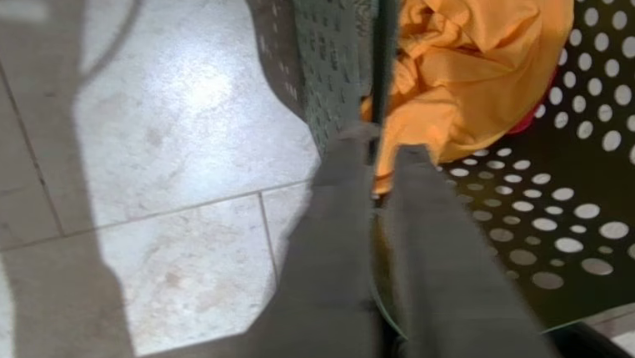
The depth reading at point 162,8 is 20.8 inches.
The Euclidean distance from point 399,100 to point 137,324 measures 16.0 inches.
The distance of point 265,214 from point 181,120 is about 5.5 inches.
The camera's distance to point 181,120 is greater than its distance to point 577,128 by 3.0 inches.
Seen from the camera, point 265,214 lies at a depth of 24.5 inches.
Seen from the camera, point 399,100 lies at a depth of 17.8 inches.
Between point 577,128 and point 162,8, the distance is 16.0 inches.
